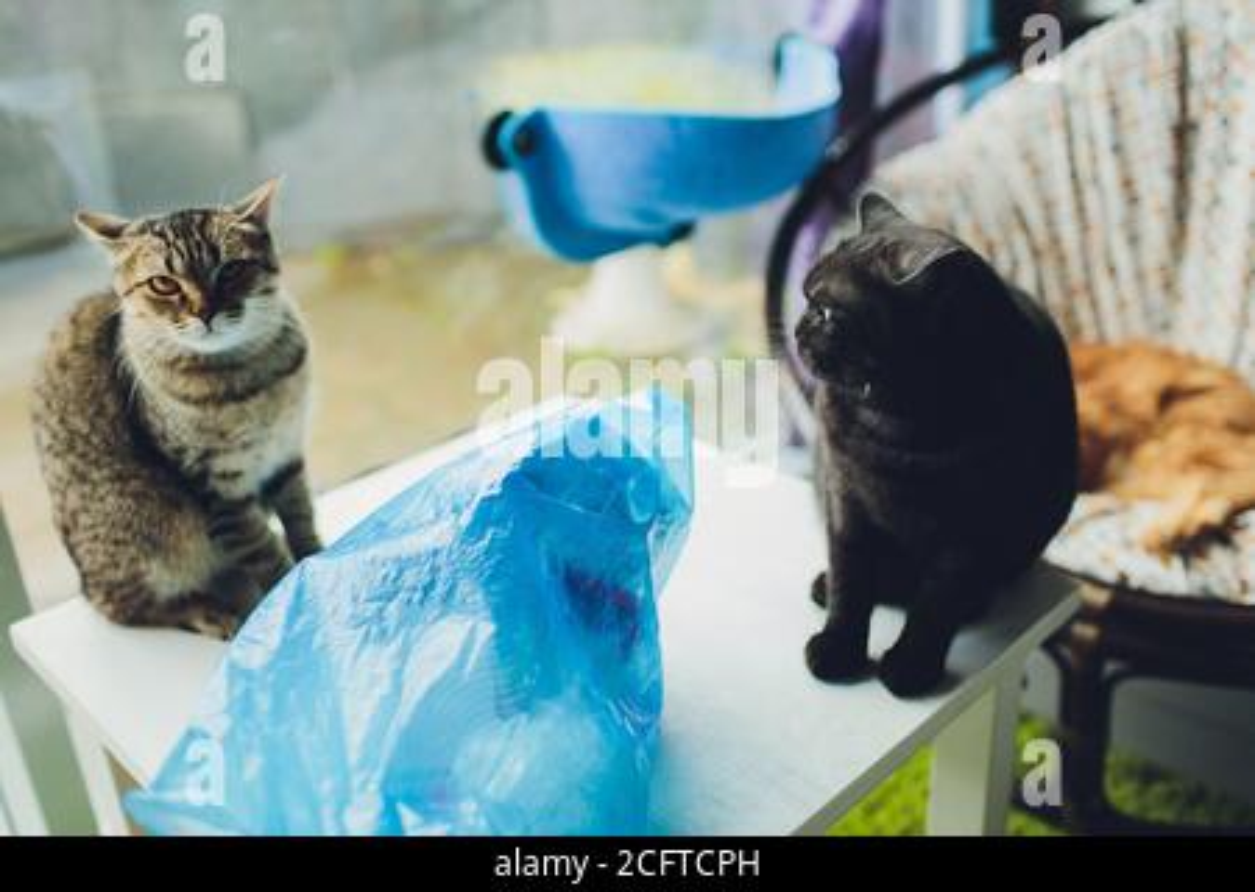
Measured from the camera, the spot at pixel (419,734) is 761 millimetres away.
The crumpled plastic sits 777 millimetres from the camera.
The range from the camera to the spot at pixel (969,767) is 1024 millimetres.
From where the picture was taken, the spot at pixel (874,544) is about 892 millimetres away.
